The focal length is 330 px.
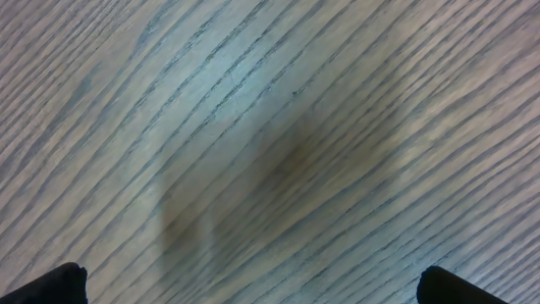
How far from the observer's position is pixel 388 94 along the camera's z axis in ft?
0.51

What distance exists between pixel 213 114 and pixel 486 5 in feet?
0.44

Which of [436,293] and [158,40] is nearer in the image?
[436,293]

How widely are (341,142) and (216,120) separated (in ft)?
0.20

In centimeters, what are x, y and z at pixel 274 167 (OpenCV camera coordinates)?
(0.2, 0.8, 16.1)

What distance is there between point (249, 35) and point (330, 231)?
0.10 metres

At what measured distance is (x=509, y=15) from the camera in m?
0.15

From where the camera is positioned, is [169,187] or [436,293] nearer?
[436,293]

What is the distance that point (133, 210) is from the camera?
0.17m

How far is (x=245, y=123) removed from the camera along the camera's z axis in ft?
0.52

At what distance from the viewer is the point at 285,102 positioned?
158 millimetres

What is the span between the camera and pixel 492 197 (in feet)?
0.52

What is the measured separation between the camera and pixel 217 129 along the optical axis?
0.526ft

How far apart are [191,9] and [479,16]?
0.13 meters

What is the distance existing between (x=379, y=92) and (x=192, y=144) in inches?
3.65

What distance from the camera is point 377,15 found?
6.03 inches

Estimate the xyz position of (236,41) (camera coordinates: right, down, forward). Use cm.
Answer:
(-1.6, -5.2, 15.6)

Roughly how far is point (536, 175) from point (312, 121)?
0.358 feet

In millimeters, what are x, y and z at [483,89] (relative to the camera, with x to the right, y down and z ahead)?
(99, -29, 155)

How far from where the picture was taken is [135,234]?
0.548 ft
